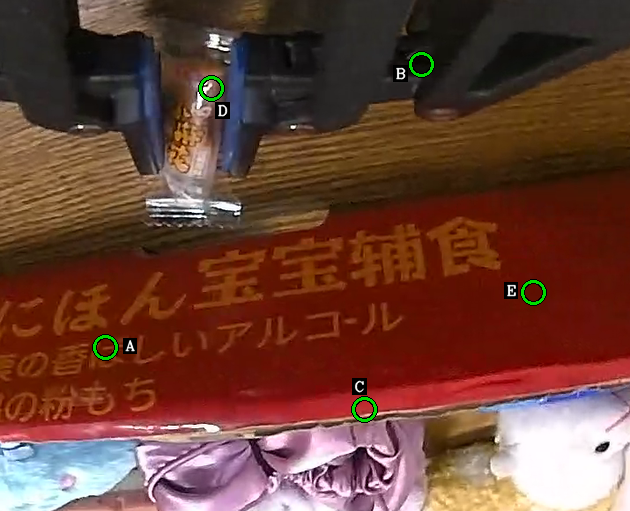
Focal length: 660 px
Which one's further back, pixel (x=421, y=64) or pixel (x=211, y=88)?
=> pixel (x=211, y=88)
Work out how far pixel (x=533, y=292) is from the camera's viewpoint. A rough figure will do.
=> 165 mm
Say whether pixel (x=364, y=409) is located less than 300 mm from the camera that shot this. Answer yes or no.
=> yes
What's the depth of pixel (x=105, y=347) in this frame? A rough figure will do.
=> 175 mm
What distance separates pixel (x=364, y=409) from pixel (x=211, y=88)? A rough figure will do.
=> 82 mm
